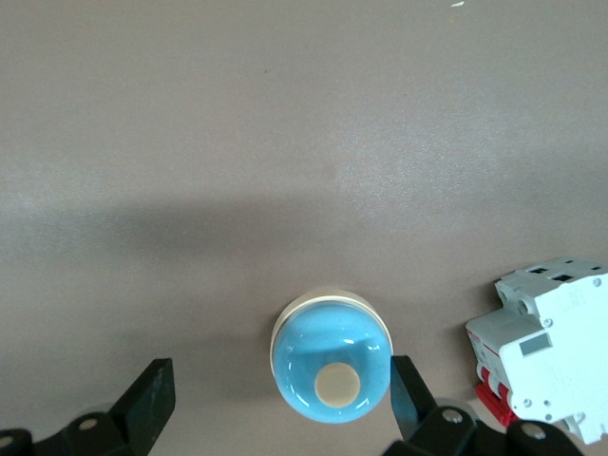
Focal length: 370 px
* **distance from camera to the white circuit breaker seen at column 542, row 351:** 16.6 cm.
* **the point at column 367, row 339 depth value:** 16.5 cm.
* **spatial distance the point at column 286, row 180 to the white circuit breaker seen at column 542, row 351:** 14.5 cm.
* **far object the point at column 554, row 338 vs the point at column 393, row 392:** The point at column 554, row 338.
